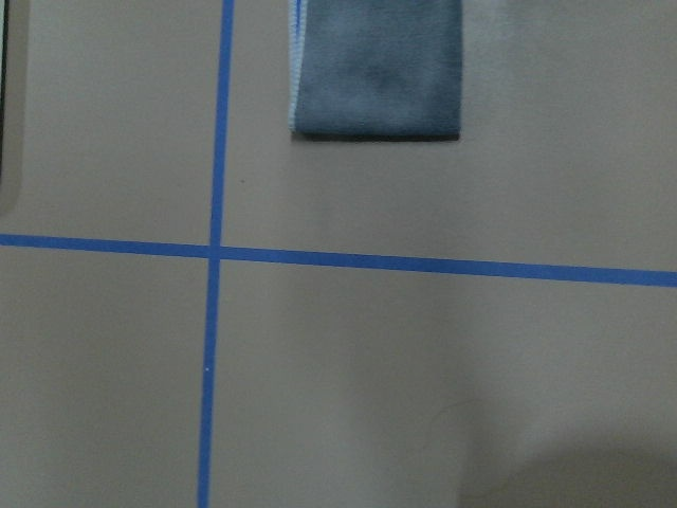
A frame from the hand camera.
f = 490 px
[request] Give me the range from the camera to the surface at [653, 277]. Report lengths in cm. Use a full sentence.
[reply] Along the camera's viewing axis, the surface at [653, 277] is 32.0 cm out.
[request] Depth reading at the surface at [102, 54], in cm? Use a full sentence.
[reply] The range from the camera to the surface at [102, 54] is 40.9 cm.
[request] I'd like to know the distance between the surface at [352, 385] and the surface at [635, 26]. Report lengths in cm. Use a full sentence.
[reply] Measured point to point, the surface at [352, 385] and the surface at [635, 26] are 31.3 cm apart.
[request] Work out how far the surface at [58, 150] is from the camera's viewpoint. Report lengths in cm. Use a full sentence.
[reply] Looking through the camera, the surface at [58, 150] is about 41.8 cm away.
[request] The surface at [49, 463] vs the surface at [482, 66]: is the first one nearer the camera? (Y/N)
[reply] N
